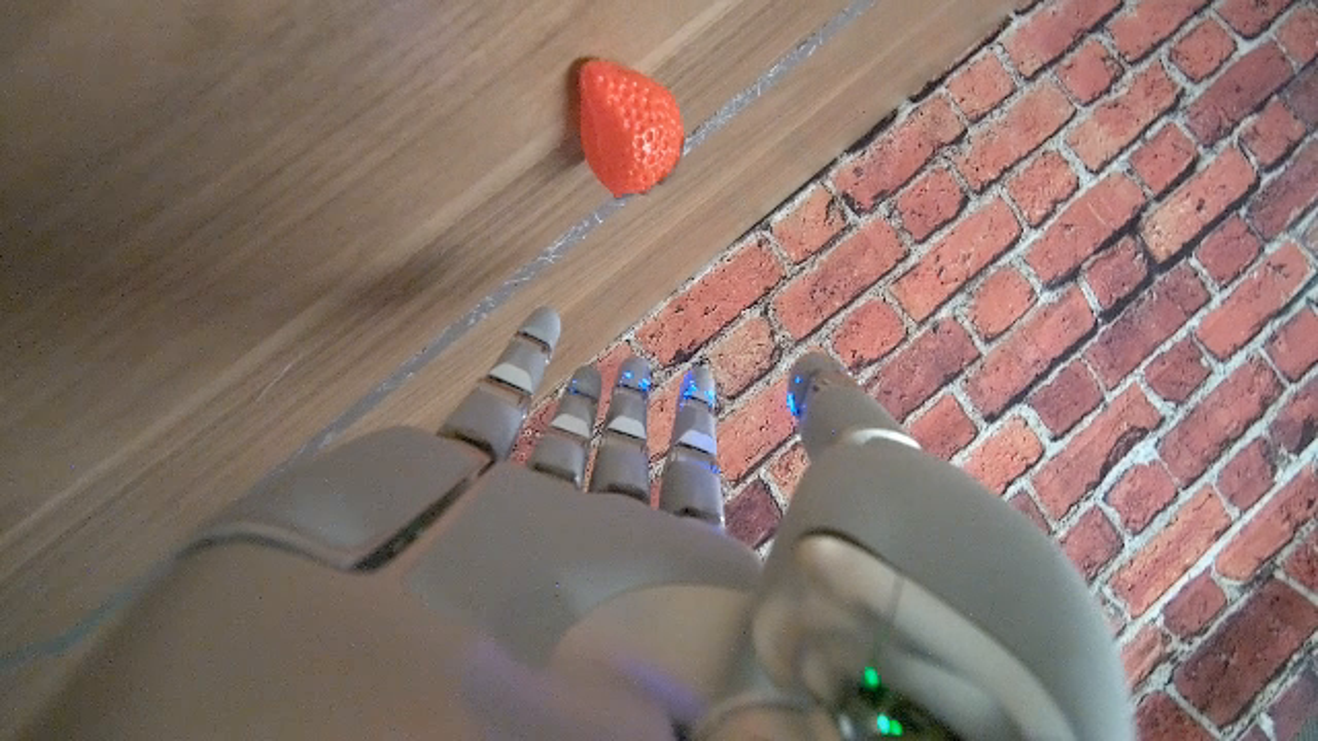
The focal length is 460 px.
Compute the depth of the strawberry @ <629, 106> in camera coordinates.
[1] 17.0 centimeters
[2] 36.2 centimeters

1

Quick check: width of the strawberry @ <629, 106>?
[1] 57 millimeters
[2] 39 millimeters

2

